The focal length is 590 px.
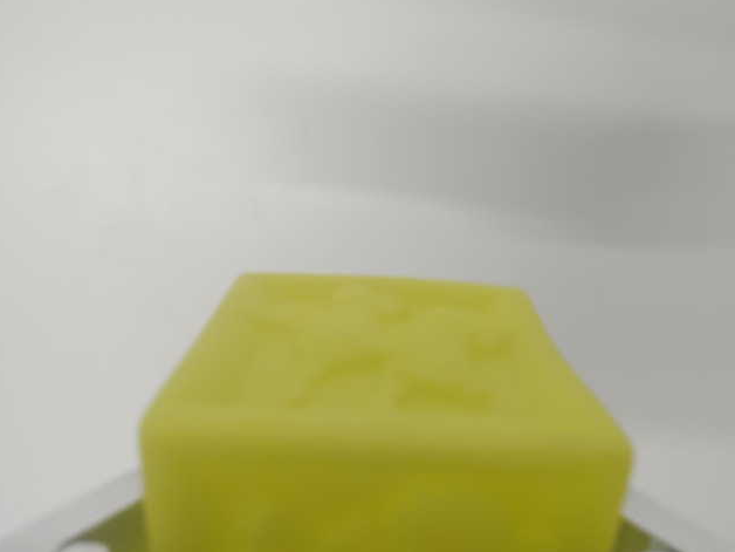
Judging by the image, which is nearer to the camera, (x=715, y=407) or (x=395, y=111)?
(x=395, y=111)

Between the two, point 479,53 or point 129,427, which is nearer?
point 479,53

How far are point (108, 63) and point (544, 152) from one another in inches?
8.48

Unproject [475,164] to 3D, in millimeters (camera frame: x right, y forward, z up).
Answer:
(54, 294, 55)

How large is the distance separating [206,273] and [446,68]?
6.28 inches

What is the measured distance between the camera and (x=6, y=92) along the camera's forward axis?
295mm

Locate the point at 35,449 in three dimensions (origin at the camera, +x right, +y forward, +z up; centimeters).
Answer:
(-19.1, 34.7, -10.0)

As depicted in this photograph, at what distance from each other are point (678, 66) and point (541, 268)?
11.4cm

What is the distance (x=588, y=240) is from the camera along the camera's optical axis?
303mm

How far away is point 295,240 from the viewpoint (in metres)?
0.31

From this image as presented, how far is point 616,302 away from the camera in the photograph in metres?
0.31

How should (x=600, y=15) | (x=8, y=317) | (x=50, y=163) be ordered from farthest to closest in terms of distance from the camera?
(x=8, y=317), (x=50, y=163), (x=600, y=15)

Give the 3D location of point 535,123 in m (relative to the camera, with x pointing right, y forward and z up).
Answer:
(0.082, 0.288, 0.074)

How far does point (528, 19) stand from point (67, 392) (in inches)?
12.19

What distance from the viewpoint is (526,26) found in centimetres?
27.6

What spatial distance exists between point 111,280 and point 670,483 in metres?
0.33

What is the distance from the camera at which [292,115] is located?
0.954 feet

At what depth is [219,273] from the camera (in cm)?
31.4

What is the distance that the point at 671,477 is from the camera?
1.113 ft

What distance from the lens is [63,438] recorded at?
0.34 metres

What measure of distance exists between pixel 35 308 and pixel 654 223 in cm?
32.8

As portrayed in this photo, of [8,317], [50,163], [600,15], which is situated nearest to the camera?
[600,15]

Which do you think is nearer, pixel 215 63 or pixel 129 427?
pixel 215 63
